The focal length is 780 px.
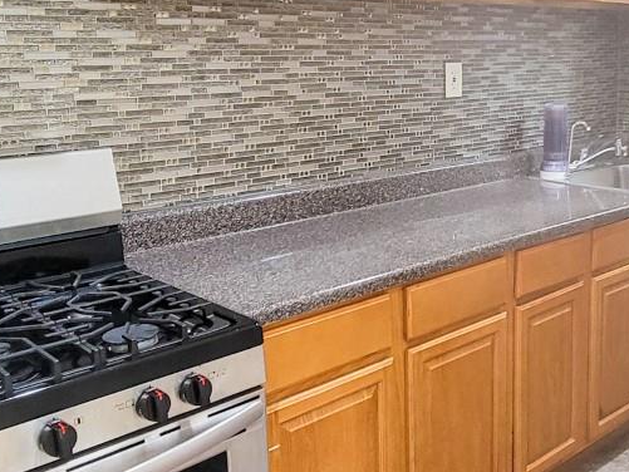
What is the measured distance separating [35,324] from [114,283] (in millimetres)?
243

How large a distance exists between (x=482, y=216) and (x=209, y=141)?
0.79 m

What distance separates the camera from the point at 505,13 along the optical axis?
8.85 ft

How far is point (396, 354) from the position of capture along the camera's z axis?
1.81 metres

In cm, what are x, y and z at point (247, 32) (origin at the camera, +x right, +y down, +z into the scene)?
(-17, -55, 209)

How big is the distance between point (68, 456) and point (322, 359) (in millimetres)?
532

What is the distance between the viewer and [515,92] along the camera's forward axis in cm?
281

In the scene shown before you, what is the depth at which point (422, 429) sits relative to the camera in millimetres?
1905

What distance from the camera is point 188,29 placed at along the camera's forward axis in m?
2.00

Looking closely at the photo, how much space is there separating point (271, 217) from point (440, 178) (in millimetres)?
673

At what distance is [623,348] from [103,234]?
5.24 ft

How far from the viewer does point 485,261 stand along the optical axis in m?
1.93

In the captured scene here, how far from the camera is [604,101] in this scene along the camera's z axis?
10.4 feet

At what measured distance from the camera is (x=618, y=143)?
3.03 meters

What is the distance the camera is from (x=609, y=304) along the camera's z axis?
2.32m

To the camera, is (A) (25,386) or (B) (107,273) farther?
(B) (107,273)

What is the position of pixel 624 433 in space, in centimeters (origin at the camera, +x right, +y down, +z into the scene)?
(110, 70, 267)

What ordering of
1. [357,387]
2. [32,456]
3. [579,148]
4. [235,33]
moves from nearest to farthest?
[32,456]
[357,387]
[235,33]
[579,148]

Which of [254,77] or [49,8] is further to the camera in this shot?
[254,77]

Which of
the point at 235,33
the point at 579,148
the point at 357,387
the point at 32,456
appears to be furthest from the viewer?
the point at 579,148

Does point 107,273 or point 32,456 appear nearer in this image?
point 32,456

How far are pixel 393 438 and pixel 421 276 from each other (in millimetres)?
383

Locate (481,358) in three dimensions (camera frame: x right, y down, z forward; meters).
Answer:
(0.43, 0.31, 1.99)
